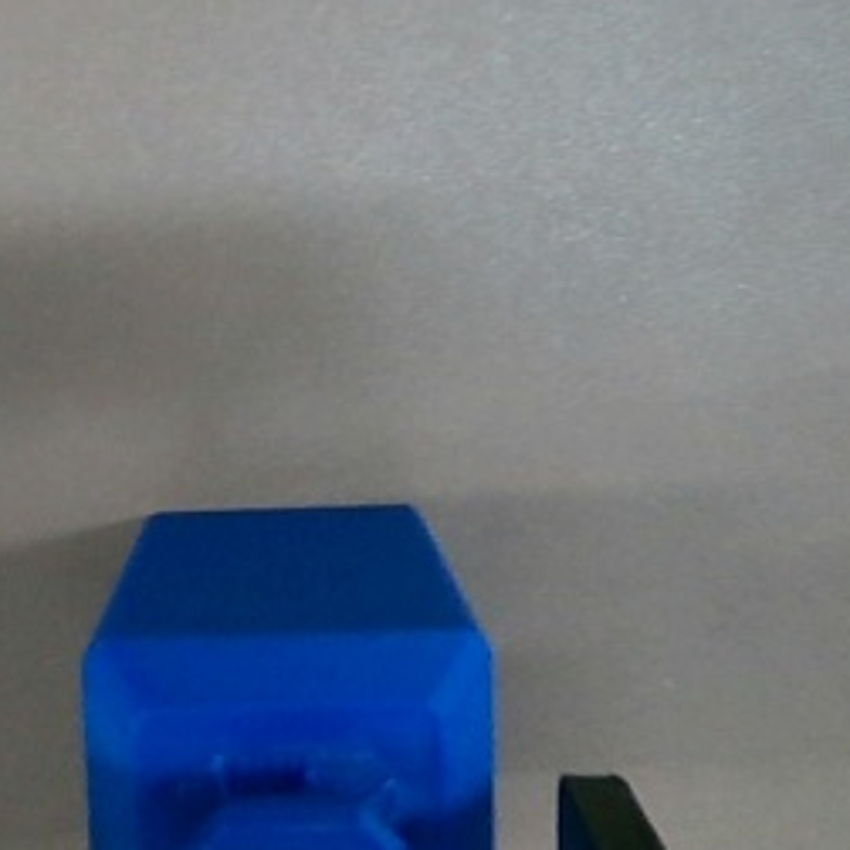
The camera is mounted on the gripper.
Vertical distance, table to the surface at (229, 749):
2.8 inches.
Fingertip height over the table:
2.3 inches.
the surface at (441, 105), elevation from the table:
0.0 inches.
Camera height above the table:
8.3 inches.
